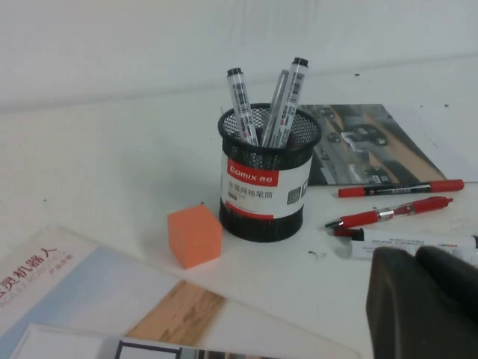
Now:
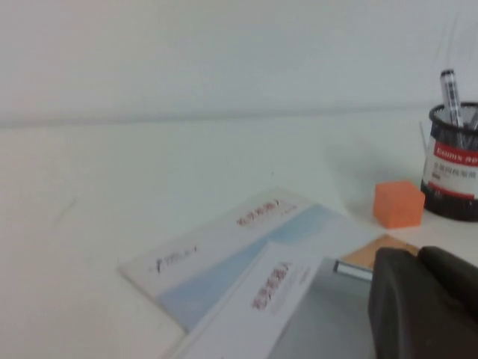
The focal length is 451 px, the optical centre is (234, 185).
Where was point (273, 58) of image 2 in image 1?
[35, 43]
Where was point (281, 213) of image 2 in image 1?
[51, 269]
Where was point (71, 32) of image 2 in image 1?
out of view
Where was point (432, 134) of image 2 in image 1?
[223, 149]
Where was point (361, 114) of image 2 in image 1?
[158, 104]
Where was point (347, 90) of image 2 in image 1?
[137, 77]
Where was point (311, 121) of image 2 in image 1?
[100, 117]
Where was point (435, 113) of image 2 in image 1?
[225, 121]
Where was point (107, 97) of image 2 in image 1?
out of view
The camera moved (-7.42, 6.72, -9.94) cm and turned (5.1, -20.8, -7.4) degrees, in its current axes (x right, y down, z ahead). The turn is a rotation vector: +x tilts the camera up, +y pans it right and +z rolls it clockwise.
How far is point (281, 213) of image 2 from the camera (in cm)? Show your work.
Same point in image 1: (51, 269)
Lens distortion: small
Corrected for the turn = (51, 269) rotated by (-5.1, 20.8, 7.4) degrees = (211, 291)
Parallax in y = 291 - 213 = 78 px
Pixels from centre = 291 - 185 = 106 px
Depth = (focal length * move down - pixels from centre * move ahead) / parallax = (451 * 6.72 - 106 * (-9.94)) / 78 = (3030.72 - (-1053.64)) / 78 = 4084.36 / 78 = 52.4 cm
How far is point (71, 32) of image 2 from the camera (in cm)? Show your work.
Same point in image 1: out of view, so can't triangulate
Depth ≈ 72.7 cm
